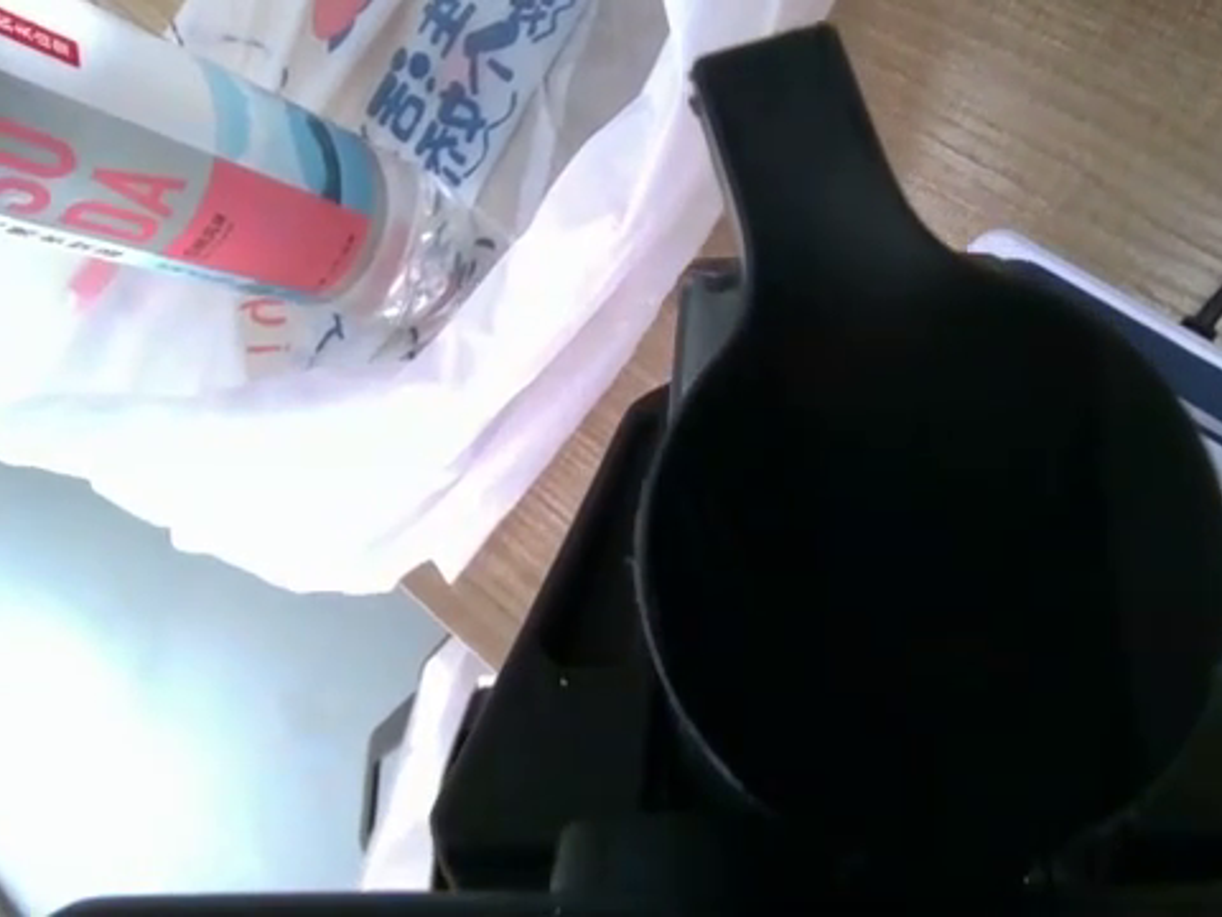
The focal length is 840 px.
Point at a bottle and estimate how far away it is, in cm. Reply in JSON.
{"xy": [113, 154], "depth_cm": 17.8}
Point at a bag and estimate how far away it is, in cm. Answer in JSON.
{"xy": [332, 472], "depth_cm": 22.9}
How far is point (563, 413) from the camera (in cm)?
24.8
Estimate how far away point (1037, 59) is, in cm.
21.6
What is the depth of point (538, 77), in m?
0.274
